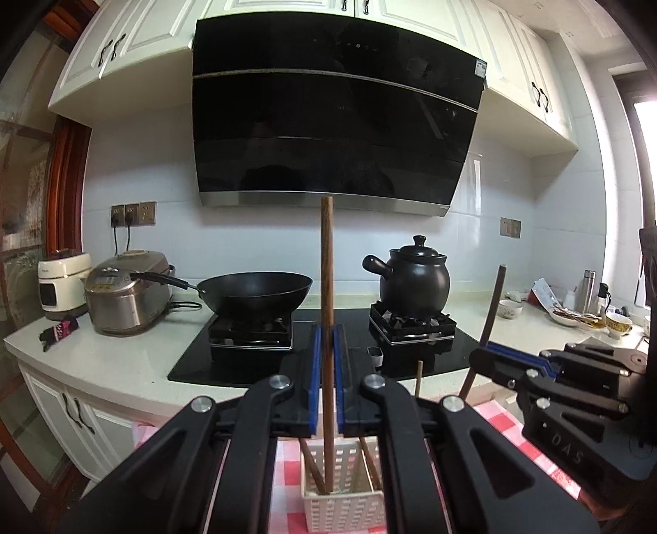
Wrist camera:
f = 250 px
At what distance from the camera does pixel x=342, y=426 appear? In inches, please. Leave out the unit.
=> 2.7
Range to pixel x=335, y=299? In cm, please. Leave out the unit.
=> 96.6
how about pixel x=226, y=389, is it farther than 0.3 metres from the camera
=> yes
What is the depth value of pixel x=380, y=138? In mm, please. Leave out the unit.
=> 686
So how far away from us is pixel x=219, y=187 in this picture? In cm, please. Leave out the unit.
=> 73.6
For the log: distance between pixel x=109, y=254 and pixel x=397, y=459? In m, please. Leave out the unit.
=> 1.243
